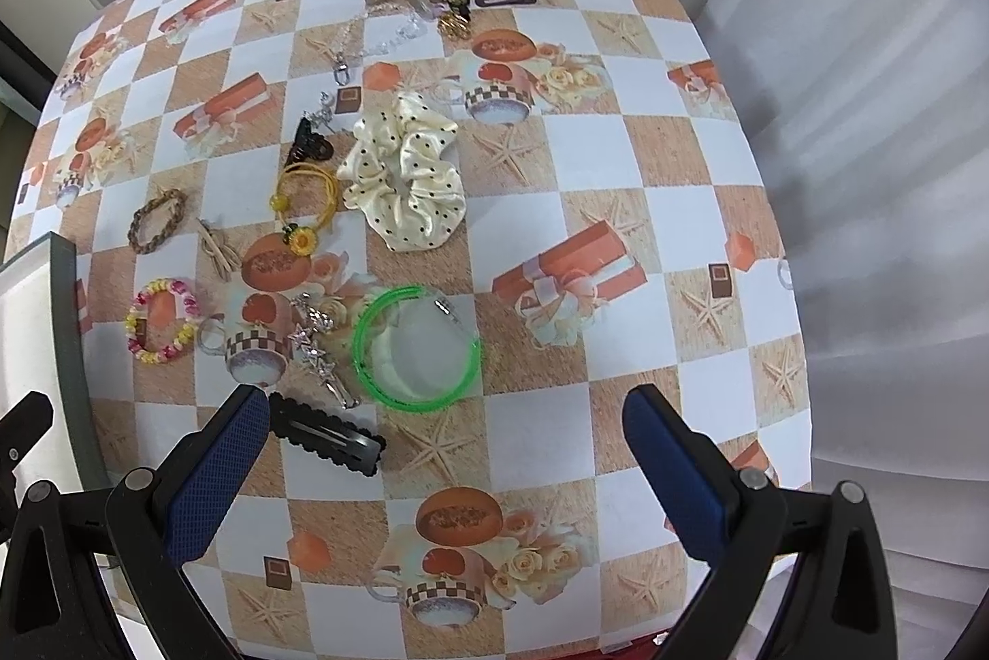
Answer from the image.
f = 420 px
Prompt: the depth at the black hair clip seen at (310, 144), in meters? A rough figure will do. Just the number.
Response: 0.28

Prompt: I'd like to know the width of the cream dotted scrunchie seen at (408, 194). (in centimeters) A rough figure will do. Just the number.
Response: 7

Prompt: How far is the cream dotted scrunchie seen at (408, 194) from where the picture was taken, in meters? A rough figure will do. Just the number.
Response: 0.26

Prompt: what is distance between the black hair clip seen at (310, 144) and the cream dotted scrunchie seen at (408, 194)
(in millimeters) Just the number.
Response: 84

